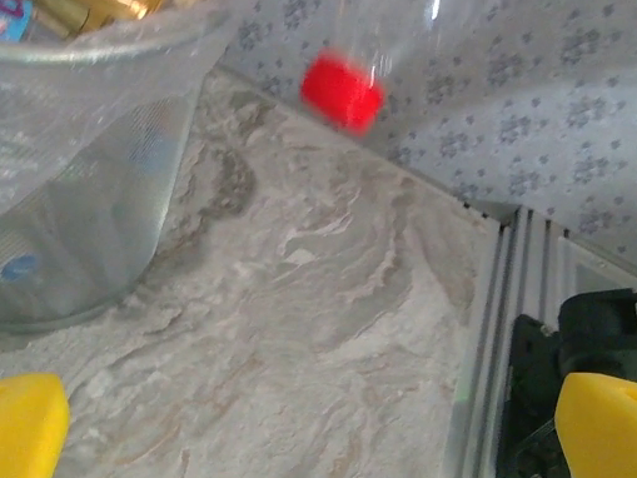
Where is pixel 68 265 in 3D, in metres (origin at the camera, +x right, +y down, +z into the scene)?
(-0.186, 0.020, 0.359)

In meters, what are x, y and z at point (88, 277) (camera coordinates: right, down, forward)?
(-0.182, 0.030, 0.382)

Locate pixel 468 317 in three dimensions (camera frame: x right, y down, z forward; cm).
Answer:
(17.0, 8.8, 56.5)

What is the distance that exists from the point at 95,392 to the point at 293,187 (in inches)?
12.57

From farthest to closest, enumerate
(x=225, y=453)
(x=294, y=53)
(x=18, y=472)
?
(x=294, y=53)
(x=225, y=453)
(x=18, y=472)

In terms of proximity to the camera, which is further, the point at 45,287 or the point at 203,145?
the point at 203,145

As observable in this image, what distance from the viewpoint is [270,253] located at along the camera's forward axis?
52.5cm

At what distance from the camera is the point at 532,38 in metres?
0.593

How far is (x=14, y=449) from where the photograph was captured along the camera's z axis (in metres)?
0.079

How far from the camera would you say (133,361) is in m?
0.407

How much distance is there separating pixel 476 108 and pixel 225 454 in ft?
1.764

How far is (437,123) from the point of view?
70.9 cm

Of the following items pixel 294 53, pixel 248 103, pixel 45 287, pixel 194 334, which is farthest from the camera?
pixel 294 53

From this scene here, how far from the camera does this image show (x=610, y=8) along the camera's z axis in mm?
545

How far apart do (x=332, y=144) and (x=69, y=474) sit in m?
0.489

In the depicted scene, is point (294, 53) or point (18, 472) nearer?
point (18, 472)

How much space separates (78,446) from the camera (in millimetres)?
356

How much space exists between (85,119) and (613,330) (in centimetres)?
42.0

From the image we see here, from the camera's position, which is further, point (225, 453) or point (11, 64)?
point (225, 453)

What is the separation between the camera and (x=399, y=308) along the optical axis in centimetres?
53.8

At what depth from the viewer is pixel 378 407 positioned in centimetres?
45.8

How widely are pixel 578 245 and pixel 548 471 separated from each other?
372 millimetres

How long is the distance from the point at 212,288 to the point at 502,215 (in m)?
0.477
